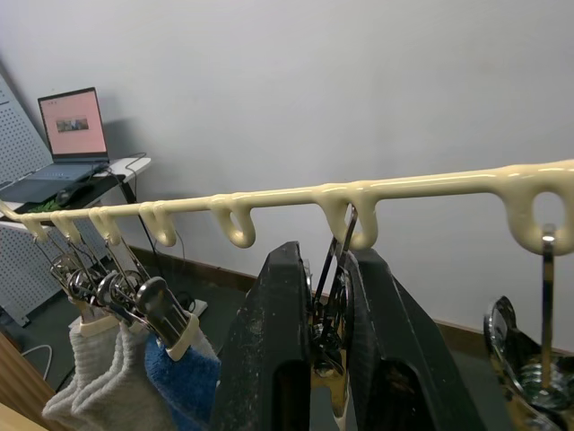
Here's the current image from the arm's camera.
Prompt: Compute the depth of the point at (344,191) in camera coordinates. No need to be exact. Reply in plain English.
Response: Looks like 84 millimetres.

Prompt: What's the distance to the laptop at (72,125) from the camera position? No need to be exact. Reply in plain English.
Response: That's 1078 millimetres.

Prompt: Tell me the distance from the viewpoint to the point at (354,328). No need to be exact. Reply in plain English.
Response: 76 millimetres or so.

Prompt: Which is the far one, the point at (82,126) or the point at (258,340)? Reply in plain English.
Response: The point at (82,126), it's more distant.

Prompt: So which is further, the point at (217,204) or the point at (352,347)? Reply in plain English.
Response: The point at (217,204), by depth.

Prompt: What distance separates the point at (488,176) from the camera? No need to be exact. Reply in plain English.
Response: Maybe 70 millimetres.

